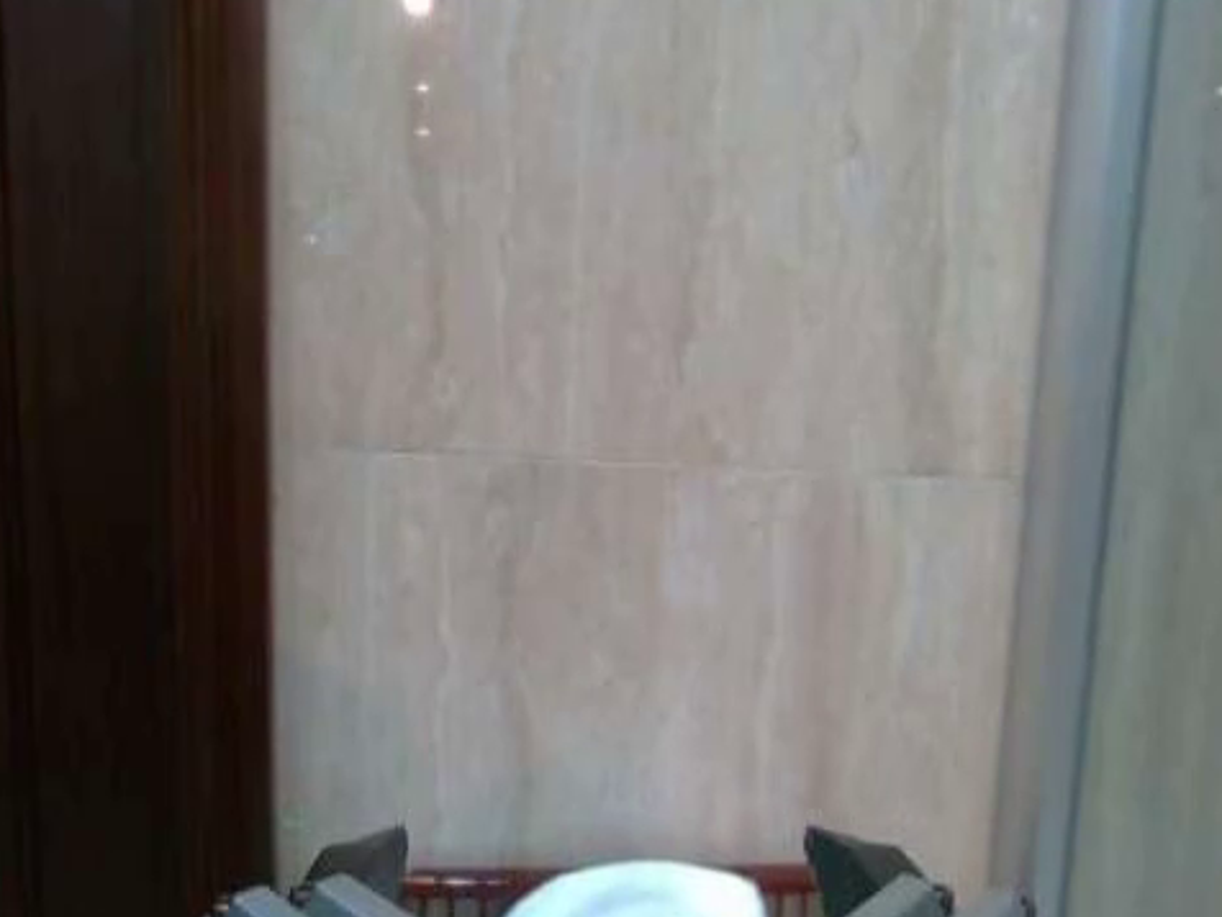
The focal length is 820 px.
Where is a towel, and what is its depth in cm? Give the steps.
Pixel: (625, 910)
Edge pixels: (514, 902), (763, 902)
Span in the image = 763 − 514 = 249 px
Real span ≈ 15.3 cm
Distance = focal length × real span ÷ span in the image = 820 × 15.3 ÷ 249 = 50.4 cm
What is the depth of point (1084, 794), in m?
0.56
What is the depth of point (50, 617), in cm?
56.9
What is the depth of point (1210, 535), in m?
0.55
